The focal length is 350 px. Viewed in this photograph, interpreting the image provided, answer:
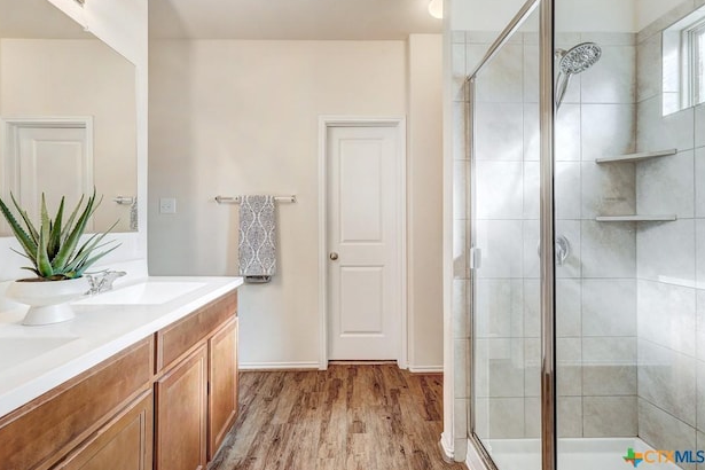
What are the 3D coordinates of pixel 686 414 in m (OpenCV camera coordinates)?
(1.21, 0.65, 1.26)

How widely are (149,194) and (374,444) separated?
2511 mm

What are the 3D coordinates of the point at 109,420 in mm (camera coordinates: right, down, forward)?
(-636, 485, 914)

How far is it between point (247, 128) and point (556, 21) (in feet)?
7.43

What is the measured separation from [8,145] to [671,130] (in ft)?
7.86

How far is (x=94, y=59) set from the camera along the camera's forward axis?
5.39 feet

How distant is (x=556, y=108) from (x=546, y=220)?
40 cm

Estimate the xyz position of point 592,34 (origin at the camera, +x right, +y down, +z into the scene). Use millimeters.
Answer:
(952, -794, 1385)

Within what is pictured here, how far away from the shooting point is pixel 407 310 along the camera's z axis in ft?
9.27

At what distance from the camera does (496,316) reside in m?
1.57

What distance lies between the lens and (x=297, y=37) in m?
2.79

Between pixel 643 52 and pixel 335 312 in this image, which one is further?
pixel 335 312

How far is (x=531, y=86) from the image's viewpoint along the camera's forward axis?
1.32 m

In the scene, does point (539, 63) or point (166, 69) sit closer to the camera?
point (539, 63)

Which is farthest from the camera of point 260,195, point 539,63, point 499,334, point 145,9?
point 260,195

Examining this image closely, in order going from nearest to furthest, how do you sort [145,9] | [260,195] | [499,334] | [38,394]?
1. [38,394]
2. [499,334]
3. [145,9]
4. [260,195]

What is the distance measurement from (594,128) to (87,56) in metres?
2.21

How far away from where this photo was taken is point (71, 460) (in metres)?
0.78

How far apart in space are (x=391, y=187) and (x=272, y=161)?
3.30 feet

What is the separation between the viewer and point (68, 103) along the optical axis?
150 centimetres

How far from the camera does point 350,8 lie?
7.97ft

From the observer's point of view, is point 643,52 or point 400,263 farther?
point 400,263

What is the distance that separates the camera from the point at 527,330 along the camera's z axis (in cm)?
136
